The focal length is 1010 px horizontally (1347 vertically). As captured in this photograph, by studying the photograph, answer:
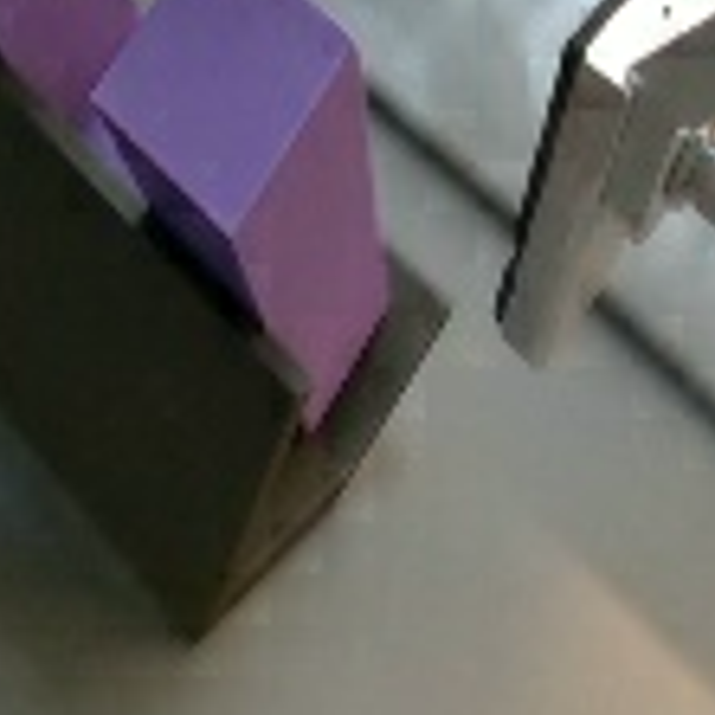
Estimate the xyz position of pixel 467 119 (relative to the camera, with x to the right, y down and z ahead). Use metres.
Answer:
(0.042, -0.071, 0.401)

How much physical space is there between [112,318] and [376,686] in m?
0.079

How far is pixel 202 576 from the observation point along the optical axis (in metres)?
0.189

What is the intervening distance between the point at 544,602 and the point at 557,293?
148mm

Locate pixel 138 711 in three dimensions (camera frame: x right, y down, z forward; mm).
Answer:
(-39, 47, 178)

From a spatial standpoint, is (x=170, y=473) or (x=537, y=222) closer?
(x=537, y=222)

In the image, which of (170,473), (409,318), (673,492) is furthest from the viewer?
(673,492)

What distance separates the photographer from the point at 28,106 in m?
0.187

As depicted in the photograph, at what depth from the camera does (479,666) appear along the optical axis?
0.230 meters

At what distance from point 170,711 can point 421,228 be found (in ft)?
0.680

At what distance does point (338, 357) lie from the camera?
22.1 cm

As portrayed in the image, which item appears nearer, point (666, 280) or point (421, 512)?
point (421, 512)

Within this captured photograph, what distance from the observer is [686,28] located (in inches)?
3.90

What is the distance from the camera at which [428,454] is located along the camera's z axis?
274mm

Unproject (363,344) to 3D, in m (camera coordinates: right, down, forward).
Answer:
(0.001, -0.003, 0.244)

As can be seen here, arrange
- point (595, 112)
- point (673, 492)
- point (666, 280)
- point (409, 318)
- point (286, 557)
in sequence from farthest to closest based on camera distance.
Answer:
point (666, 280) > point (673, 492) > point (409, 318) > point (286, 557) > point (595, 112)

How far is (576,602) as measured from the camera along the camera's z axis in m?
0.264

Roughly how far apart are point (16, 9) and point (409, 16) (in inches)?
9.74

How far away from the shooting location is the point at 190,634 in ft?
0.636

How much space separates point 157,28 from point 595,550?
179mm

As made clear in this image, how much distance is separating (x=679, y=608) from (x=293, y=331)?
15.0 centimetres

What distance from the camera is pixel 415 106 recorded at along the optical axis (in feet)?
1.322

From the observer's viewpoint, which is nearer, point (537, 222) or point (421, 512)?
point (537, 222)
